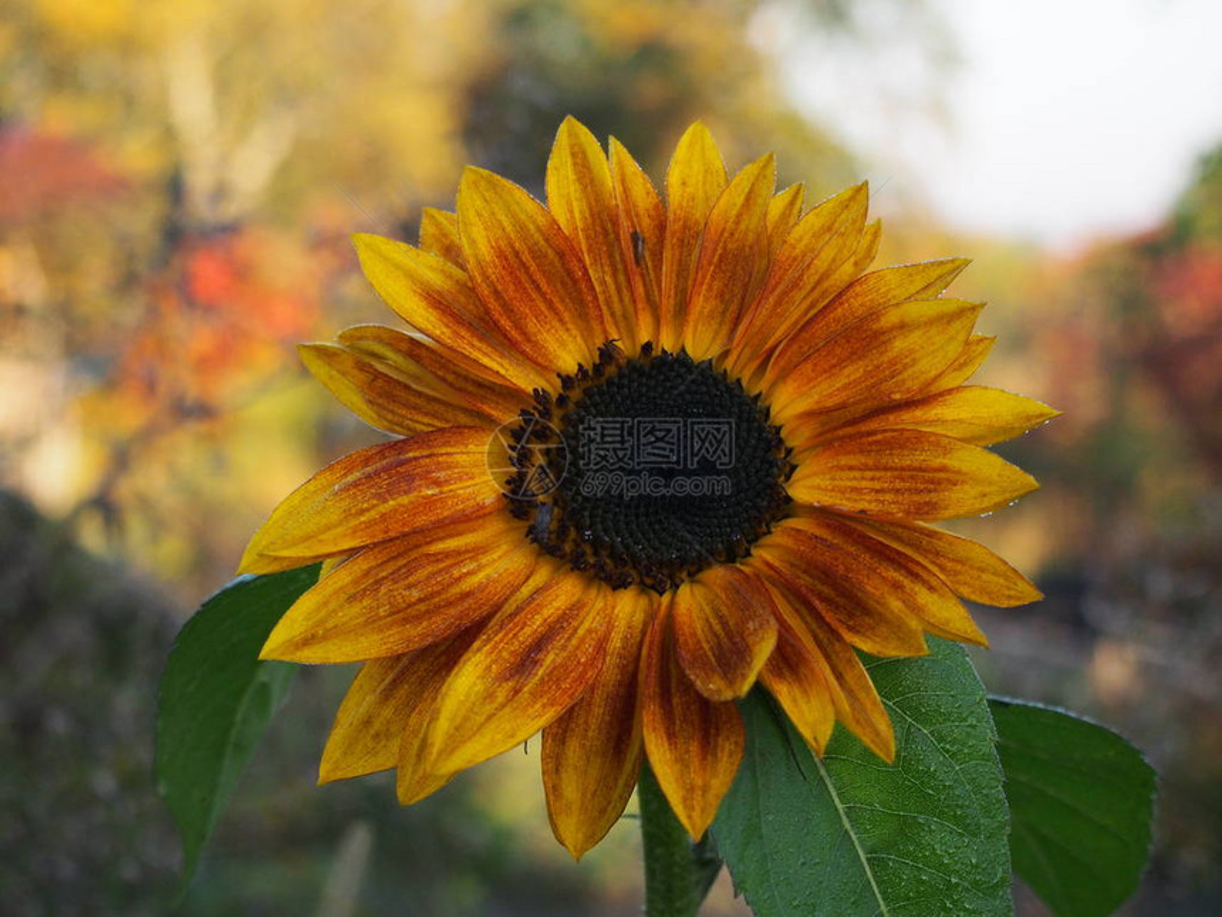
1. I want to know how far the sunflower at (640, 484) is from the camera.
34.3 centimeters
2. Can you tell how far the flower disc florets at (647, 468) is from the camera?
34.3 centimeters
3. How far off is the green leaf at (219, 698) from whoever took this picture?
34.8 centimeters
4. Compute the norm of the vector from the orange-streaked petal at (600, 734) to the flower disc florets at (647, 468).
6.1 centimeters
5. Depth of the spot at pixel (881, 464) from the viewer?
31.8 centimeters
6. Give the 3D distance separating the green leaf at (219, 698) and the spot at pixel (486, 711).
7.6 centimeters
